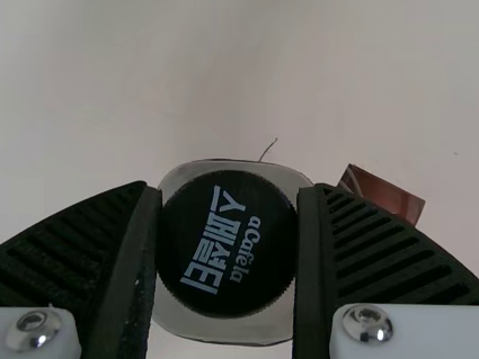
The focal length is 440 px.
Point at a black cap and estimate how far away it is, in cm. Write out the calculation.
Pixel: (229, 224)
Edges: (224, 317), (229, 172)
Apparent size = sqrt((229 - 224)**2 + (317 - 172)**2) = 145 px
Physical size ~ 3.6 cm
Distance from the camera = focal length * physical size / apparent size = 440 * 3.6 / 145 = 10.9 cm
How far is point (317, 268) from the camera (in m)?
0.090
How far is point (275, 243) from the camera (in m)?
0.112
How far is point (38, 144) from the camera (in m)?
0.323
